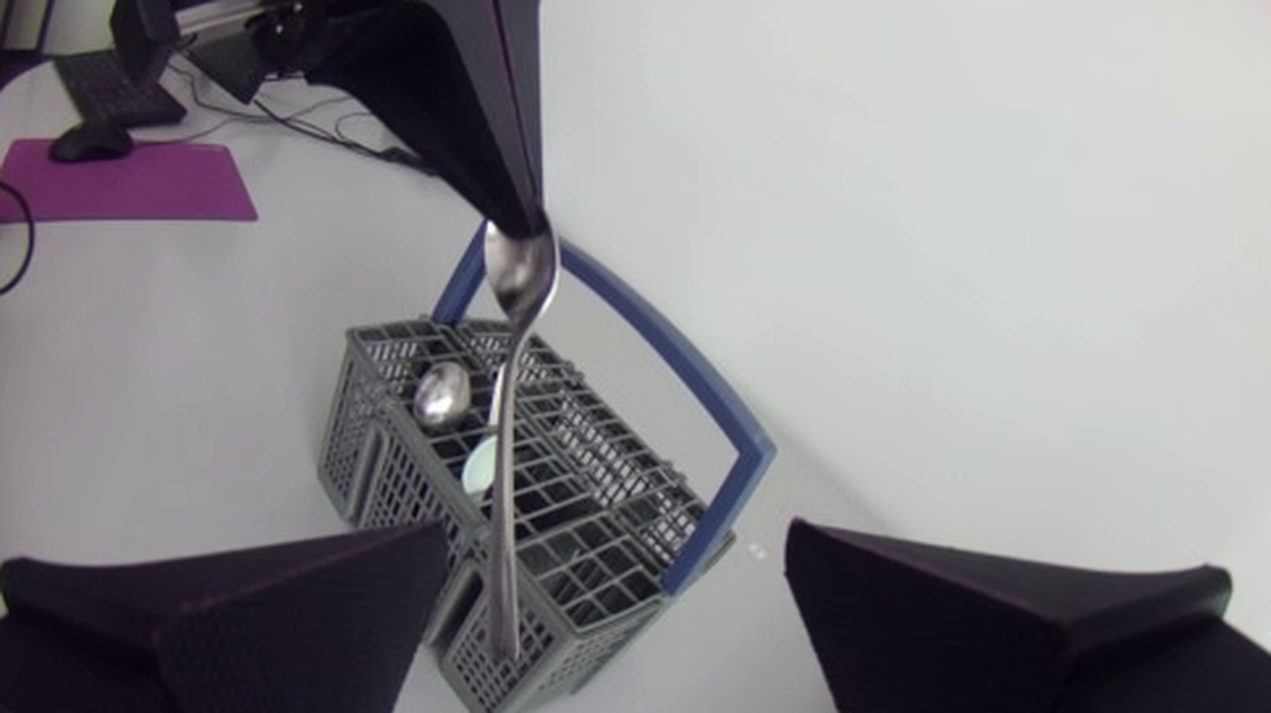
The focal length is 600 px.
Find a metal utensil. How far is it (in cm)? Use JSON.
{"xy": [446, 386], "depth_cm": 29.0}
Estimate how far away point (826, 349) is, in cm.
78.3
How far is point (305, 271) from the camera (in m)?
0.553
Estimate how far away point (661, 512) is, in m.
0.328
